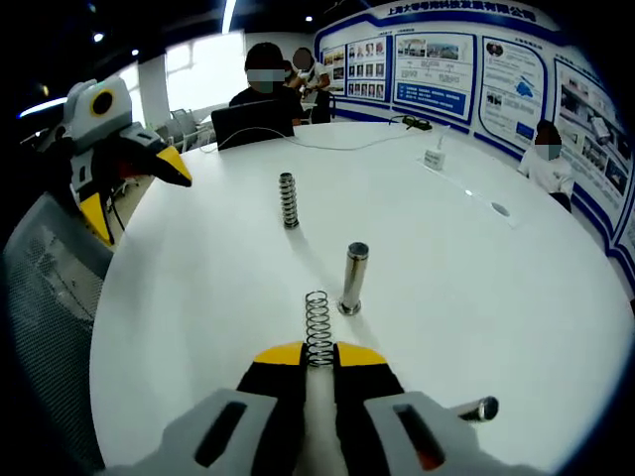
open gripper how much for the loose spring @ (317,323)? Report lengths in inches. 0.7 in
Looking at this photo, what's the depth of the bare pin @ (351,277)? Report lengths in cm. 11.7 cm
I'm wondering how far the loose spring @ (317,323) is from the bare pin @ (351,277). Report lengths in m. 0.045 m
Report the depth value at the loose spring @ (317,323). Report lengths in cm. 13.6 cm
